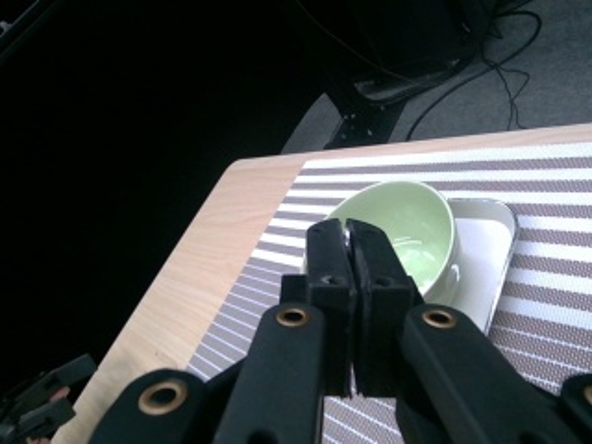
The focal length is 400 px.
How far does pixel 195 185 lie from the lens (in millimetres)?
1292

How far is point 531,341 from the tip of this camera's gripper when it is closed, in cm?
20.5

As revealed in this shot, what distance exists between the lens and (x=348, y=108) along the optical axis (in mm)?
1615

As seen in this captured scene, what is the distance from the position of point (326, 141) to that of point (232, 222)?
120.3 cm

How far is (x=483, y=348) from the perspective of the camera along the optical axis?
0.202 ft

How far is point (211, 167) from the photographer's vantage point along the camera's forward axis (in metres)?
1.328

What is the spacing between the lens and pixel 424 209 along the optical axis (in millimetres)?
301

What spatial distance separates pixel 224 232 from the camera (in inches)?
22.13

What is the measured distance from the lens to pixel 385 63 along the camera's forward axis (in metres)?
1.617

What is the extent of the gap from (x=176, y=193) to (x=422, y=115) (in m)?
0.926

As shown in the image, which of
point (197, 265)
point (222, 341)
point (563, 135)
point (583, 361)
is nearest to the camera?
point (583, 361)

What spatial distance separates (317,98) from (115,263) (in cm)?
98.6

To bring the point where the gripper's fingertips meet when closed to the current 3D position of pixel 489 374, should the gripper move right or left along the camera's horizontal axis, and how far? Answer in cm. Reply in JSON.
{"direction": "right", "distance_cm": 1.7}

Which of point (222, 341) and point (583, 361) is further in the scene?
point (222, 341)

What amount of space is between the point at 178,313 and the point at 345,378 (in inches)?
18.52

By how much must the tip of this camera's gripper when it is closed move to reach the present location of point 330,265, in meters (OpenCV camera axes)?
(-0.003, 0.003, -0.026)

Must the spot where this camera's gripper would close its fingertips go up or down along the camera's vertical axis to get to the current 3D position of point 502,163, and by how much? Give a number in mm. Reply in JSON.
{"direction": "up", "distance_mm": 56}

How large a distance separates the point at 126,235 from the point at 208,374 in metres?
0.854

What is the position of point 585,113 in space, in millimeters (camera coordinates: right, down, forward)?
(781, -292, 1068)

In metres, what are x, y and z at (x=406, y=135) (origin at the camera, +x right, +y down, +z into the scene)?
(0.406, -0.318, 1.481)

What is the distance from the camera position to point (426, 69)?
1.575 meters

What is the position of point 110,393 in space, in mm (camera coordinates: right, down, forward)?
(-234, 215, 505)

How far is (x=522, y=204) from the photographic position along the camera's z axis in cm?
30.6

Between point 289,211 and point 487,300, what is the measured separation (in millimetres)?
268

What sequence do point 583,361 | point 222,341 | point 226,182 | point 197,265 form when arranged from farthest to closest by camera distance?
point 226,182
point 197,265
point 222,341
point 583,361

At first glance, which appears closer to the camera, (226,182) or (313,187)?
(313,187)

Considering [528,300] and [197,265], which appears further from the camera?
[197,265]
